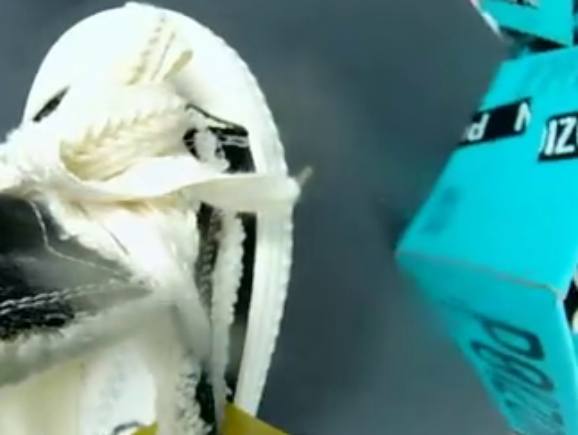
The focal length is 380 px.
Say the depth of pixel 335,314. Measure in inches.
It's roughly 11.3 in from the lens.

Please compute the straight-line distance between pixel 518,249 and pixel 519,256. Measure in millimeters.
Best guess: 6 mm.

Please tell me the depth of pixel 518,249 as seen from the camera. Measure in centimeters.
Roughly 20.2 cm from the viewpoint.

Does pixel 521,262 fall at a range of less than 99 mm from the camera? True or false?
false

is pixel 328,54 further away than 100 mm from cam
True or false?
true

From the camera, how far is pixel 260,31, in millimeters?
It's roughly 258 mm from the lens.

